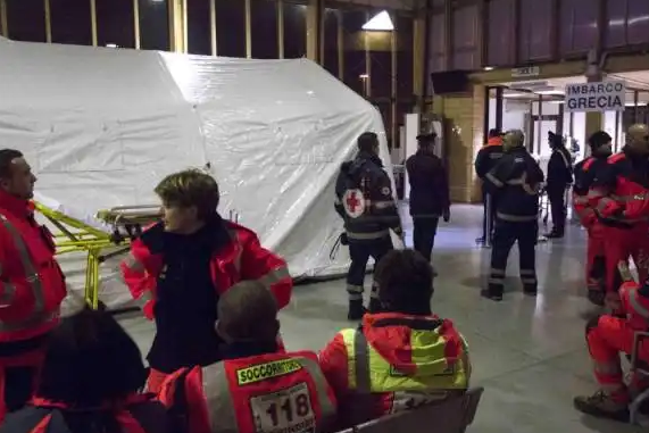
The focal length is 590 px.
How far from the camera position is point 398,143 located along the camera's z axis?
12.8 meters

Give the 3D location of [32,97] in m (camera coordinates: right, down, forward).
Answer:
(-2.44, -1.00, 4.88)

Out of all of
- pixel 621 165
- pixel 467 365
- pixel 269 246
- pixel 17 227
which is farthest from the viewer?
pixel 269 246

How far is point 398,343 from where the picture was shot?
170 centimetres

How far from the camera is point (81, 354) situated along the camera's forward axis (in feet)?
3.93

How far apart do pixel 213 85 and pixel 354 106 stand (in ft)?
4.87

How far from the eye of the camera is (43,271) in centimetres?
236

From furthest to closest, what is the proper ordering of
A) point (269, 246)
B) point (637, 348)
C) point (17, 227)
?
point (269, 246)
point (637, 348)
point (17, 227)

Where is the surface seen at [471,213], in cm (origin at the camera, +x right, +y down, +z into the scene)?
(268, -7, 1077)

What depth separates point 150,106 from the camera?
529 centimetres

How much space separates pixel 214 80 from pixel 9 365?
423cm

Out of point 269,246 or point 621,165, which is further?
point 269,246

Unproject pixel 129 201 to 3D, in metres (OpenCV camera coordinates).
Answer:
(-1.65, -0.13, 4.97)

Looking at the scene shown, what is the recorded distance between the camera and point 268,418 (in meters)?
1.54

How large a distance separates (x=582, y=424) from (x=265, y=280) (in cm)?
191

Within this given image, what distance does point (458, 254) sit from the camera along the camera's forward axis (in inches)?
282

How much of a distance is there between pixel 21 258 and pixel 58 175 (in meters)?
2.72

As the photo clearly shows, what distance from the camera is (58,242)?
434 cm

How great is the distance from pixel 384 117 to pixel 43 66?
326 inches

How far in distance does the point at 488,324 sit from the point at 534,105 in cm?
984

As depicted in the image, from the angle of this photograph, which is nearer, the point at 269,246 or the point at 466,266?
the point at 269,246

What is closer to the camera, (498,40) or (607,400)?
(607,400)

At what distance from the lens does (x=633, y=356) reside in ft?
9.17
